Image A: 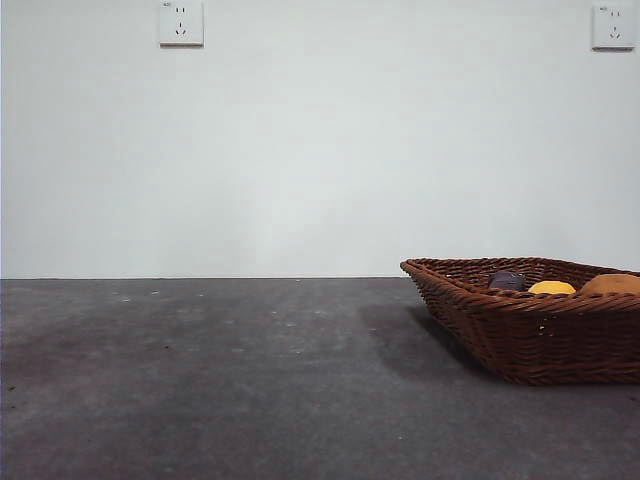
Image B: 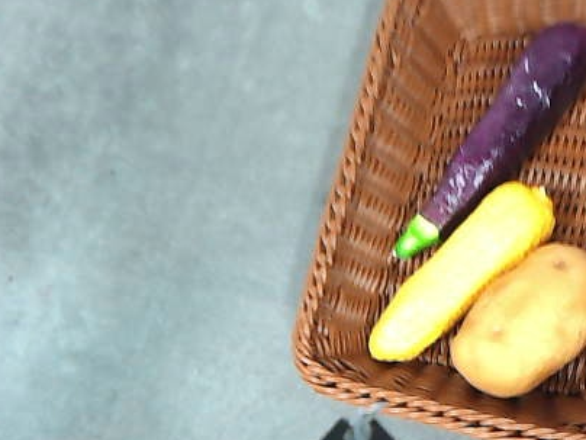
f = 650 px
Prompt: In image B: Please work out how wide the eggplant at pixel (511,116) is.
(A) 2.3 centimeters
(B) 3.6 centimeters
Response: B

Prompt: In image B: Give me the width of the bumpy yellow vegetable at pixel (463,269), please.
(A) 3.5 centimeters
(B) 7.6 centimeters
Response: A

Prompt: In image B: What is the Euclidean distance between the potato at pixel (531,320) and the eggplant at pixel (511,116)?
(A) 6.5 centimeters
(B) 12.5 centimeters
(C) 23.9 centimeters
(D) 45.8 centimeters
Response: B

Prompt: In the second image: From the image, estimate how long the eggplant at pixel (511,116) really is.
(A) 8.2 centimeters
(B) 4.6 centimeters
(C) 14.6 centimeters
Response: C

